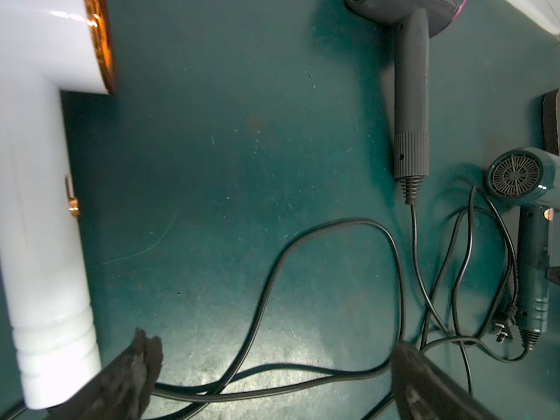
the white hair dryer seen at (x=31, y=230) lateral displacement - Left by 0.118 metres
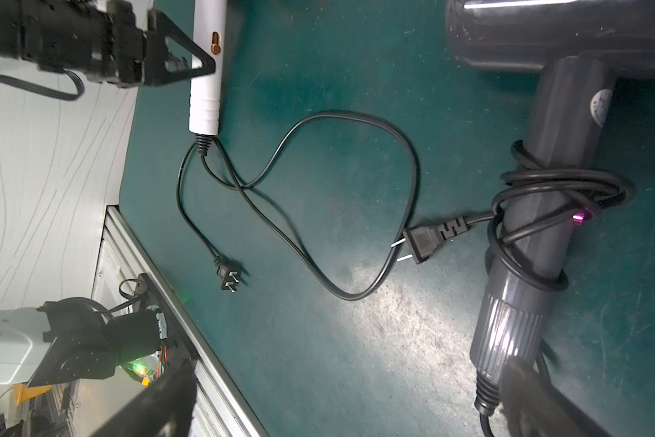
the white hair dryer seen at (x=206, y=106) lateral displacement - Left by 0.178 metres
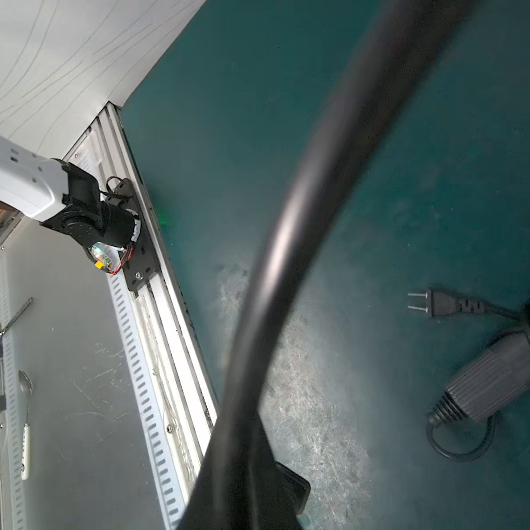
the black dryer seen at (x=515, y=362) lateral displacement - Right by 0.210 metres
